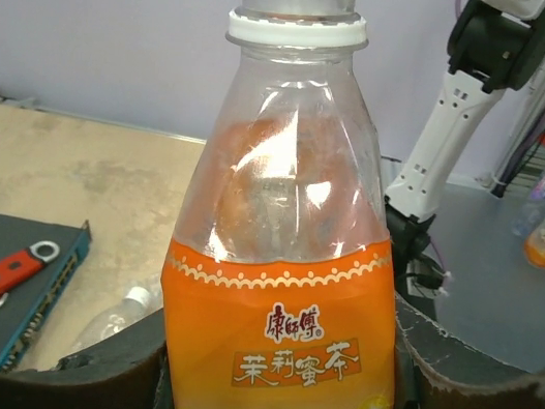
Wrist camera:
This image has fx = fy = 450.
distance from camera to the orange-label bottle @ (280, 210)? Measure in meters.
0.084
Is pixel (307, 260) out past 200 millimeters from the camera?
No
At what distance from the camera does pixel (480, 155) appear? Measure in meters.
0.874
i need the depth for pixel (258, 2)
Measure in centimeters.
8.9
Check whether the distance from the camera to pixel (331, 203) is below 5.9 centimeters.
No
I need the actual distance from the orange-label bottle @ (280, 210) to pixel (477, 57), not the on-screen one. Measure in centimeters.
47.1
